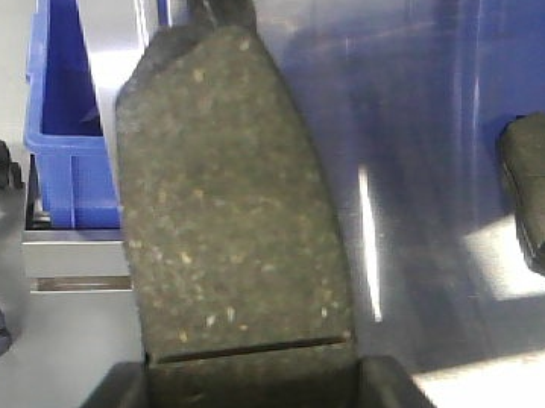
How far from the camera would you say the spot at 454,366 is? Use inches. Round it. Answer in a sentence.
=> The distance between the lens and the spot at 454,366 is 13 inches.
How far from the camera would you say the spot at 348,137 is? Use inches. Round it. Answer in a sentence.
=> The distance between the lens and the spot at 348,137 is 16 inches.
How far from the camera would you say the spot at 342,35 is? Use inches. Round it. Answer in a sentence.
=> The distance between the lens and the spot at 342,35 is 19 inches.
How far from the camera would you say the spot at 23,311 is? Use inches. Round it. Answer in a sentence.
=> The distance between the lens and the spot at 23,311 is 49 inches.
How far from the camera would you say the spot at 393,226 is? Use inches. Round it. Answer in a sentence.
=> The distance between the lens and the spot at 393,226 is 15 inches.
How far from the camera would you say the spot at 176,301 is? Use inches. Round it. Answer in a sentence.
=> The distance between the lens and the spot at 176,301 is 5 inches.
